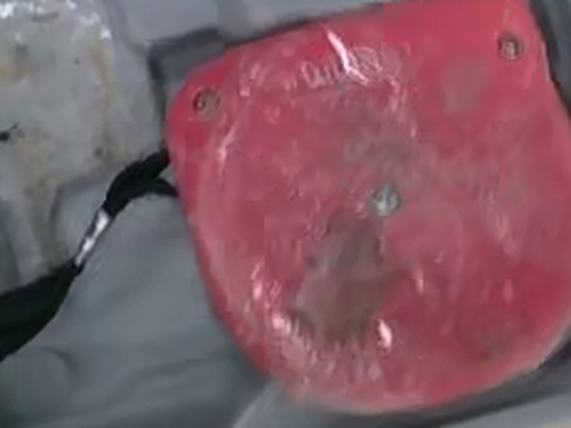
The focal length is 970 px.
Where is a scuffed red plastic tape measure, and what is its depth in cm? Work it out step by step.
Pixel: (386, 174)
Endpoints: (339, 18), (446, 399)
Span in pixels = √((446 − 339)² + (399 − 18)²) = 396 px
True span ≈ 5.8 cm
Depth = focal length × true span / span in pixels = 970 × 5.8 / 396 = 14.2 cm
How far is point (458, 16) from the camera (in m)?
0.148
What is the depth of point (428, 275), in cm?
14.2
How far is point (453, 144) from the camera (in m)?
0.145
